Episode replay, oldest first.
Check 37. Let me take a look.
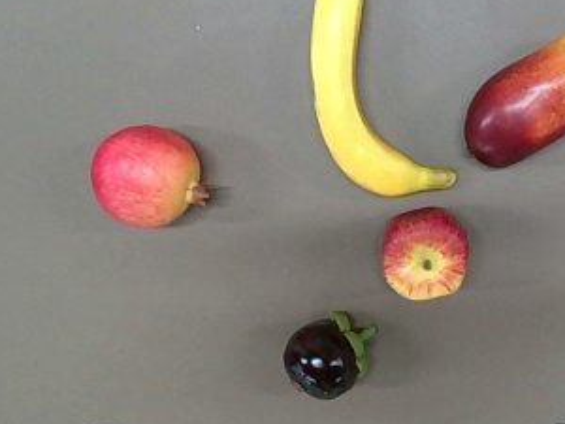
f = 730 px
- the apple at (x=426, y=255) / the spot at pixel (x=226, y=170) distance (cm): 17.7
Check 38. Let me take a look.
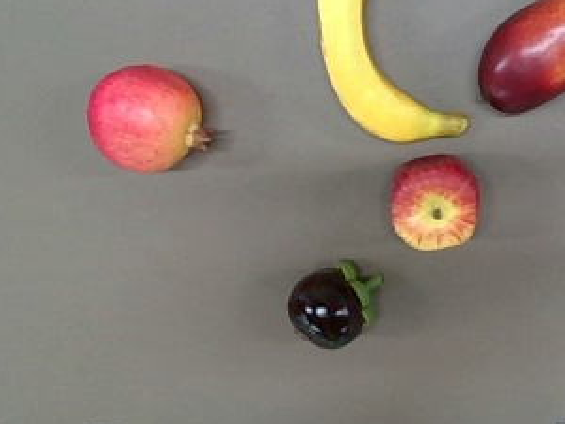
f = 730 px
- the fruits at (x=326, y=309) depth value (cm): 54.6
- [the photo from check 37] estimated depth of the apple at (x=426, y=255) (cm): 51.9
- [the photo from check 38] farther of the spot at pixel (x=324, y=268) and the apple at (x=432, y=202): spot at pixel (x=324, y=268)
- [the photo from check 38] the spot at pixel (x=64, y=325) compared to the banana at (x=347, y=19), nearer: banana at (x=347, y=19)
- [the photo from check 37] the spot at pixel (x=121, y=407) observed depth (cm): 66.2
